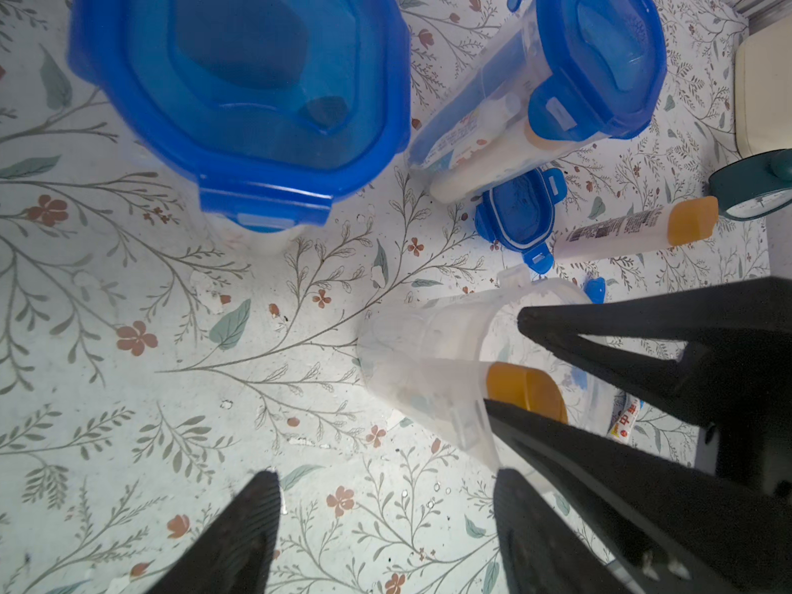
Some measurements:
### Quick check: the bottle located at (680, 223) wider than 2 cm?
yes

